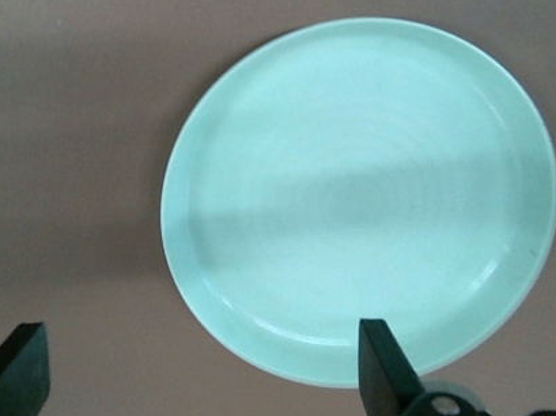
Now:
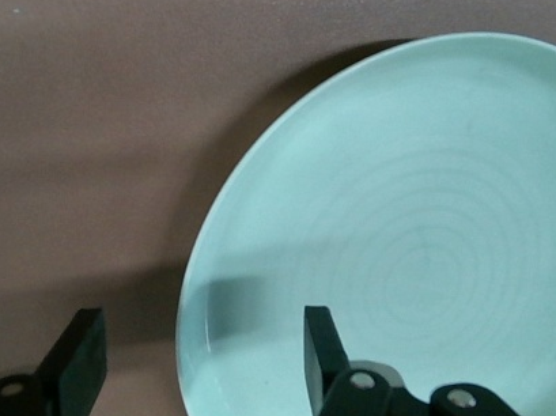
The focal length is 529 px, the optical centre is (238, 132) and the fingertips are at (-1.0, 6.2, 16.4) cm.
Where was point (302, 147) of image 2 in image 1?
[243, 108]
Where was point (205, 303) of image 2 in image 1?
[185, 227]
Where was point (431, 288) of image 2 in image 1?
[361, 209]
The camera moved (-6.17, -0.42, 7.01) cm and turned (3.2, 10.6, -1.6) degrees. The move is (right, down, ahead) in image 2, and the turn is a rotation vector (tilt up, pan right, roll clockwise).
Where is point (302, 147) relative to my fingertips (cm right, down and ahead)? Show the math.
In image 1: (243, 108)
Lens distortion: small
Without the rotation = (243, 108) rotated by (-3.2, -10.6, 1.6) degrees = (144, 136)
Parallax in x = 144 - 302 = -158 px
Pixels from centre = 144 - 238 = -94 px
Depth = (focal length × move right - pixels from centre × move ahead) / parallax = (529 × (-6.17) - (-94) × 7.01) / (-158) = (-3263.93 - (-658.94)) / (-158) = -2604.99 / (-158) = 16.5 cm
Right of the camera = (x - centre x) × depth / focal length = (302 - 238) × 16.5 / 529 = 2.0 cm
Down from the camera = (y - centre y) × depth / focal length = (147 - 132) × 16.5 / 529 = 0.5 cm
Offset = (right, down, depth) - fingertips = (2.0, 0.5, 16.5) - (-1.0, 6.2, 16.4) = (3.0, -5.7, 0.1) cm
Between the fingers? no
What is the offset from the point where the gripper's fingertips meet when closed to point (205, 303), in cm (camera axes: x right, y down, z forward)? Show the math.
In image 1: (185, 227)
Lens distortion: small
Without the rotation = (185, 227) rotated by (-3.2, -10.6, 1.6) degrees = (79, 259)
Parallax in x = 79 - 205 = -126 px
Pixels from centre = 79 - 238 = -159 px
Depth = (focal length × move right - pixels from centre × move ahead) / parallax = (529 × (-6.17) - (-159) × 7.01) / (-126) = (-3263.93 - (-1114.59)) / (-126) = -2149.34 / (-126) = 17.1 cm
Right of the camera = (x - centre x) × depth / focal length = (205 - 238) × 17.1 / 529 = -1.1 cm
Down from the camera = (y - centre y) × depth / focal length = (303 - 132) × 17.1 / 529 = 5.5 cm
Offset = (right, down, depth) - fingertips = (-1.1, 5.5, 17.1) - (-1.0, 6.2, 16.4) = (-0.1, -0.7, 0.7) cm
Between the fingers? maybe
